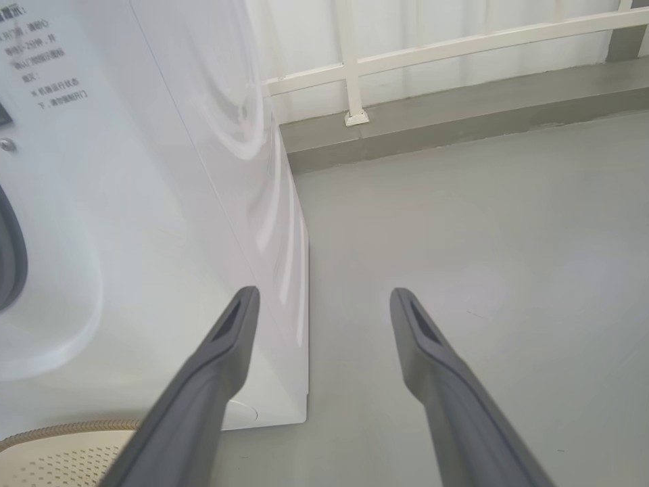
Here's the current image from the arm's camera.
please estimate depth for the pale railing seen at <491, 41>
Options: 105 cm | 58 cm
105 cm
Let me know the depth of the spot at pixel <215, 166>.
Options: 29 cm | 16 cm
29 cm
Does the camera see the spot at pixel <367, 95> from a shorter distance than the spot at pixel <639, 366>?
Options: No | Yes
No
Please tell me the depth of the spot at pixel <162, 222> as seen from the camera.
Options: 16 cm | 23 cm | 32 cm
23 cm
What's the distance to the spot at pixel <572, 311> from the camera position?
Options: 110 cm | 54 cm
54 cm
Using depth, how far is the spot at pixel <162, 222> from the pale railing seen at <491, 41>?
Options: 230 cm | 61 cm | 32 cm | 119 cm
119 cm
